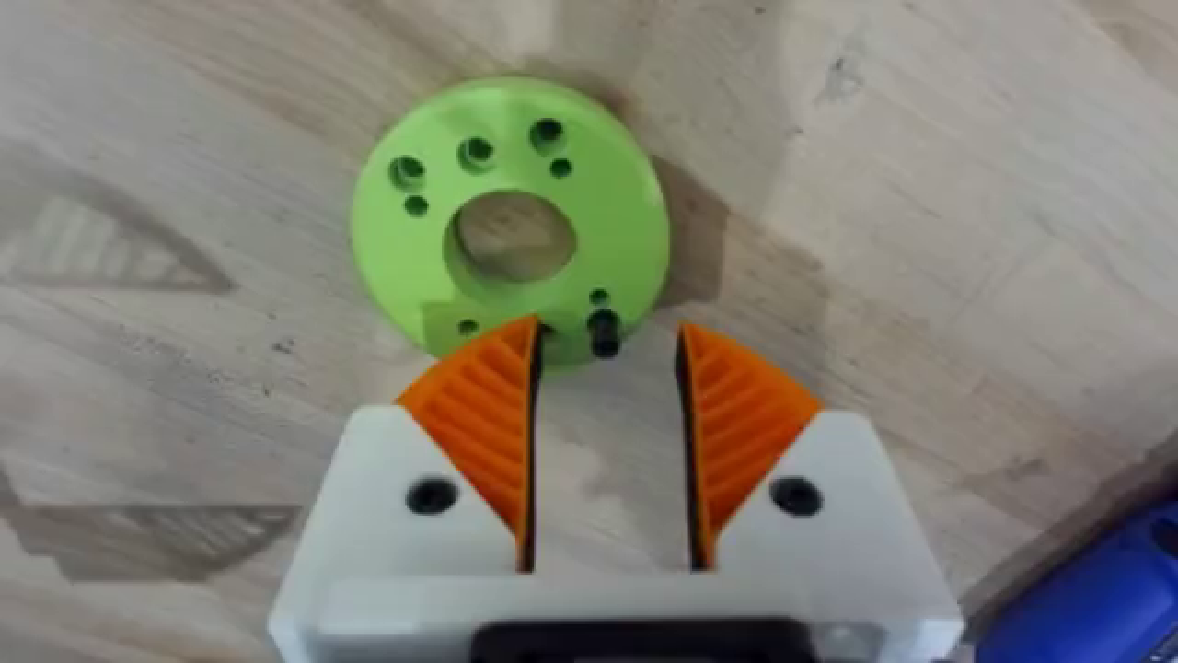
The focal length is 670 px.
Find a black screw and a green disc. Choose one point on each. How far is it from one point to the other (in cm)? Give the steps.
Black screw: pixel (431, 496), depth ≈ 12.1 cm
Green disc: pixel (508, 135), depth ≈ 17.0 cm
Offset in the image plane ≈ 7.9 cm
Depth offset = 17.0 - 12.1 = 4.9 cm
Total distance = √(offset in the image plane² + depth offset²) = √(7.9² + 4.9²) = 9.3 cm
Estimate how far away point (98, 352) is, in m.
0.222
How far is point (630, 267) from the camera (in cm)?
19.0
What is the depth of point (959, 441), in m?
0.253
